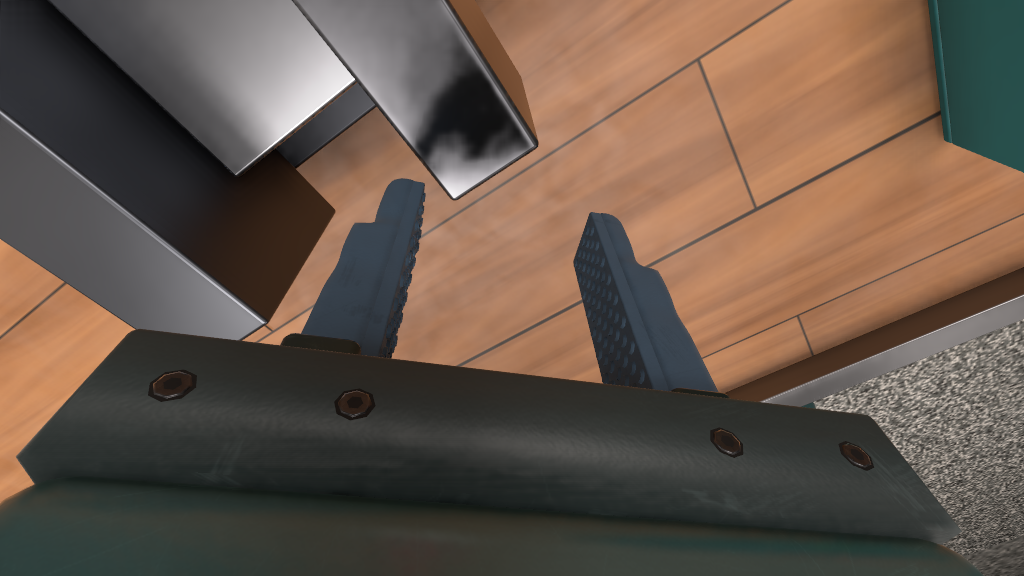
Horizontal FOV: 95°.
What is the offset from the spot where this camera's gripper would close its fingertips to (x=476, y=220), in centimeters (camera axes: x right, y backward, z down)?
(-2.3, -18.9, -2.8)

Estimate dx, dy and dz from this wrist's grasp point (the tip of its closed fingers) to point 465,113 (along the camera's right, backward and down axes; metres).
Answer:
(-0.011, 0.009, -0.032)

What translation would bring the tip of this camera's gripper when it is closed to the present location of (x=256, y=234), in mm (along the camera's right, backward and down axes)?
(-107, -52, -3)

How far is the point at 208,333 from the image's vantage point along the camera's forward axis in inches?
7.35

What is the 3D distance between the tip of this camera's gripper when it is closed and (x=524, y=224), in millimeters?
194

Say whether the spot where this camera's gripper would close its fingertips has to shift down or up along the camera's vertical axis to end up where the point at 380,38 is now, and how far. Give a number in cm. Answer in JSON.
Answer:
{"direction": "up", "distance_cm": 4.8}

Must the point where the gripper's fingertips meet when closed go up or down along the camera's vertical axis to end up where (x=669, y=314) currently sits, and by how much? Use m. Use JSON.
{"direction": "down", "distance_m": 0.027}

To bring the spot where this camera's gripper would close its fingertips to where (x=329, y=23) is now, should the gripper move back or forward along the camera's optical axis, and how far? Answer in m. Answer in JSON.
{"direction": "back", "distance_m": 0.024}

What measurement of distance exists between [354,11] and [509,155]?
57 mm

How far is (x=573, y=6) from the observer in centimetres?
26.6

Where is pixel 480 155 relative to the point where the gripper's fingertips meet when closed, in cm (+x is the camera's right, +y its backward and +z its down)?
(-0.7, 0.1, -2.2)

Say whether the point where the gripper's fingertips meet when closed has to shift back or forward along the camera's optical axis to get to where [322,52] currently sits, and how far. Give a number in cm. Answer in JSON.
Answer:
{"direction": "forward", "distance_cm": 2.3}

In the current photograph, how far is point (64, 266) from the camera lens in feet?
0.55

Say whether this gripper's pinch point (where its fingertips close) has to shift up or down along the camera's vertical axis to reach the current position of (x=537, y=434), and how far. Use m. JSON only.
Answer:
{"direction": "down", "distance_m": 0.039}

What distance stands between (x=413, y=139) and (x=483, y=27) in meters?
0.07

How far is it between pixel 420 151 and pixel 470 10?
60 millimetres

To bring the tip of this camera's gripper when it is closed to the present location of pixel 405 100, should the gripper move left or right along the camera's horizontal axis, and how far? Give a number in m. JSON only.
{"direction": "left", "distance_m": 0.029}

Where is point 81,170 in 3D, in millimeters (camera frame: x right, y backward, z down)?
(-136, -150, -37)

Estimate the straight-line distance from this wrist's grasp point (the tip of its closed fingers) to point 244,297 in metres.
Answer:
0.11

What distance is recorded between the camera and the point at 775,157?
32.2cm
